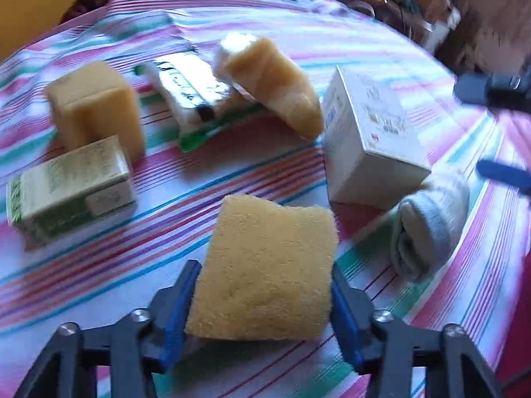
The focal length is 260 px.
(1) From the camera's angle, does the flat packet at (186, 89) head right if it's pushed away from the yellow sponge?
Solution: no
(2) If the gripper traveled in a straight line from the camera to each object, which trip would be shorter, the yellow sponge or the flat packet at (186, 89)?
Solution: the yellow sponge
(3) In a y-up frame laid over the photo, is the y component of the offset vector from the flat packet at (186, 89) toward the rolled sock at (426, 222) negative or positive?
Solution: negative
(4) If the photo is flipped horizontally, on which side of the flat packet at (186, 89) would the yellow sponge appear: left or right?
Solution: left
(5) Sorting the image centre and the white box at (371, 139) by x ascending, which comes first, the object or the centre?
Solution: the centre
